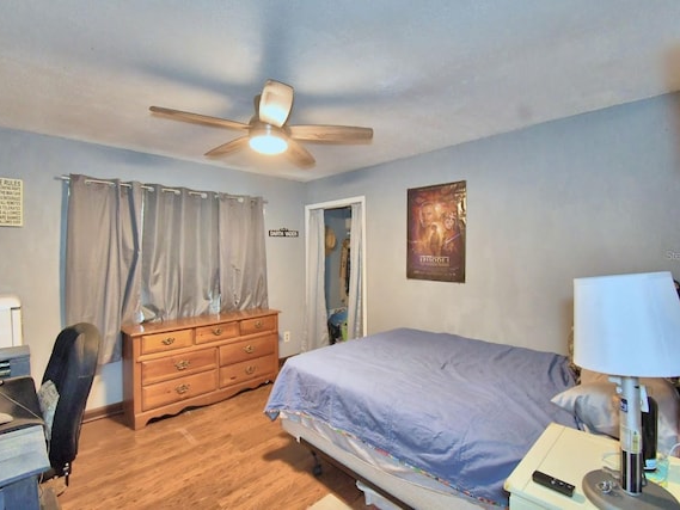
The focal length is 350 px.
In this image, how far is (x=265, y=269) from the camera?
399 centimetres

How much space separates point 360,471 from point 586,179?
2.29m

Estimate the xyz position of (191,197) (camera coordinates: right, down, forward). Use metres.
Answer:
(-1.46, -0.57, 3.46)

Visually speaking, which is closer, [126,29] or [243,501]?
[126,29]

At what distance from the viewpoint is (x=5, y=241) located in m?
2.57

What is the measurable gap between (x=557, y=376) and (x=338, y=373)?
4.12 ft

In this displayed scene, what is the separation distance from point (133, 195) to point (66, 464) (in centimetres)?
219

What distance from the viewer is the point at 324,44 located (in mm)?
1557

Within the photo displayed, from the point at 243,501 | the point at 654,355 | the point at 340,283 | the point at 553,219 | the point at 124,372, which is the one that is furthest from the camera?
the point at 340,283

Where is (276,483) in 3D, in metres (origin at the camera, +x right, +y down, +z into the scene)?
(-0.39, 1.39, 2.15)

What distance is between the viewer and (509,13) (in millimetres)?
1365

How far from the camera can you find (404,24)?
142 cm

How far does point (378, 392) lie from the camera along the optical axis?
187 cm

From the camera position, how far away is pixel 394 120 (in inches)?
96.5

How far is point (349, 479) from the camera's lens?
7.23ft

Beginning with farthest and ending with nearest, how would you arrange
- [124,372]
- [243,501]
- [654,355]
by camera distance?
[124,372], [243,501], [654,355]

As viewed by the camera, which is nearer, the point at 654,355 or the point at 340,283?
the point at 654,355

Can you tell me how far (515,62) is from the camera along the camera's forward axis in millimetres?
1724

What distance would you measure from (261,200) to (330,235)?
1.24 meters

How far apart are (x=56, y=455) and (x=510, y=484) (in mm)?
1828

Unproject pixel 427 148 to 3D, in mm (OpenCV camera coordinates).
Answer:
(770, -939, 3129)

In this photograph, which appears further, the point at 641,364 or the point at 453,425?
the point at 453,425

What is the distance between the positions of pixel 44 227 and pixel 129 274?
693mm
